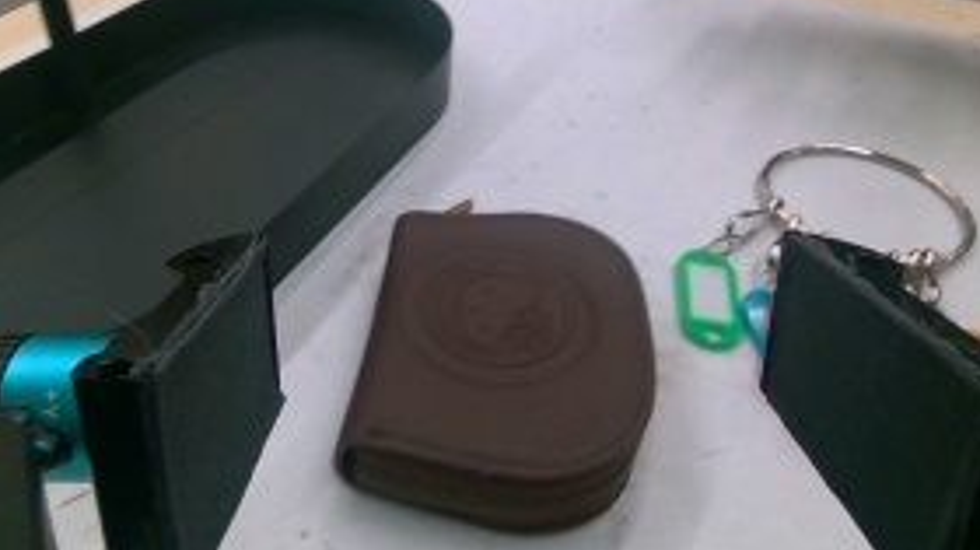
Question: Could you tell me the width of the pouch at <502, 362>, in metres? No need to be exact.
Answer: It's about 0.08 metres across.

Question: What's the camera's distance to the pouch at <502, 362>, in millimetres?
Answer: Roughly 219 millimetres from the viewpoint.

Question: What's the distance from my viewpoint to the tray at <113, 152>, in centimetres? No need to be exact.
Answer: I'd estimate 33 centimetres.

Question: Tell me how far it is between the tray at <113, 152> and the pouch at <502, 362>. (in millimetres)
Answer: Estimated: 210 millimetres.

